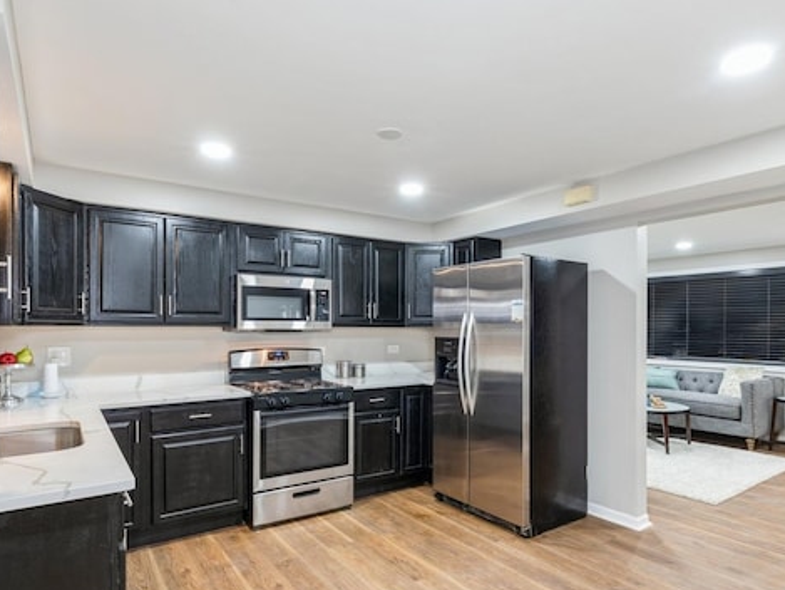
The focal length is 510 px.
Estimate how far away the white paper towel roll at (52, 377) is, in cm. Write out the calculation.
Endpoints: (51, 361), (51, 397)
Real span ≈ 22.6 cm
Span in pixels = 397 - 361 = 36 px
Distance from the camera = focal length * real span / span in pixels = 510 * 22.6 / 36 = 320.2 cm
